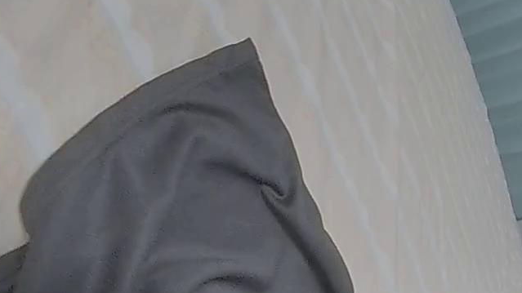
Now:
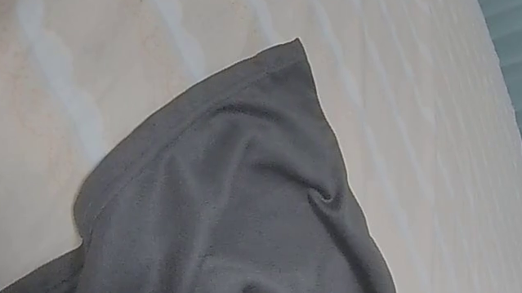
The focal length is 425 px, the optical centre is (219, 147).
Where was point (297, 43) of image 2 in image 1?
[249, 43]
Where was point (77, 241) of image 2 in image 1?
[24, 237]
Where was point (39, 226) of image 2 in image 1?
out of view
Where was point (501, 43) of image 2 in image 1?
[473, 41]
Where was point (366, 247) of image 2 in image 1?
[321, 243]
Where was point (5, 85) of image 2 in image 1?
out of view
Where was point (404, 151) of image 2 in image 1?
[365, 148]
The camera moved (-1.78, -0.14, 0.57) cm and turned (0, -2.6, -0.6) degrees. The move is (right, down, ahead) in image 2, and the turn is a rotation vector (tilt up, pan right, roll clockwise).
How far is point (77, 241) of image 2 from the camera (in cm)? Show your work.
Same point in image 1: (24, 237)
Lens distortion: too large to triangulate
Estimated depth ~ 16.3 cm
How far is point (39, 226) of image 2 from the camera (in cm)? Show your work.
Same point in image 1: out of view, so can't triangulate
Estimated depth ~ 15.5 cm
